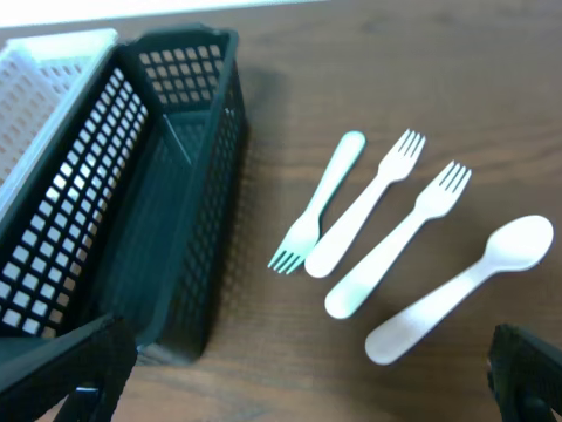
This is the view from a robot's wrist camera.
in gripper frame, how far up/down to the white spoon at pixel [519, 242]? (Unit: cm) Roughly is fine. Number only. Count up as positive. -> -6
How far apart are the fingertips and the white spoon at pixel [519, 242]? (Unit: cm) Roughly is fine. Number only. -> 24
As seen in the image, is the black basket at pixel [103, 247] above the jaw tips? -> yes
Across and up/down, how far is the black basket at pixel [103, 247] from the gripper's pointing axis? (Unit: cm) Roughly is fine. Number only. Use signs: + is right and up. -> -17, -9
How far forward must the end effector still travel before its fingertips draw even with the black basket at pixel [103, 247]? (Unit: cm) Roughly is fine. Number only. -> 20
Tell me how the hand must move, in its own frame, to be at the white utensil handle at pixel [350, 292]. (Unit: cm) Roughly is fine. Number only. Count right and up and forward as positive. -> 3, -10, 15
